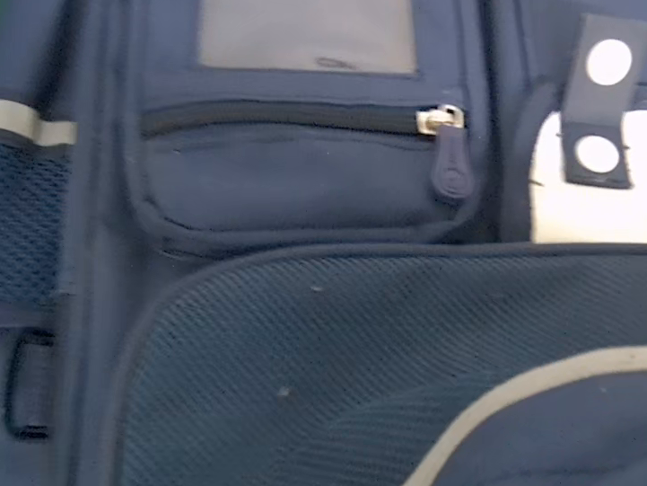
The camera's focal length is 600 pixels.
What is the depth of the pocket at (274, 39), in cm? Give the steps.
Real size: about 12.4 cm
Edge pixels: (132, 49), (478, 26)
Size in the image = sqrt((478 - 132)^2 + (49 - 26)^2) = 347 px
Distance = focal length * real size / size in the image = 600 * 12.4 / 347 = 21.4 cm
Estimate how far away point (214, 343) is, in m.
0.163
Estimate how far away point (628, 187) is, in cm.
20.5
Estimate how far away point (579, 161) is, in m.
0.206
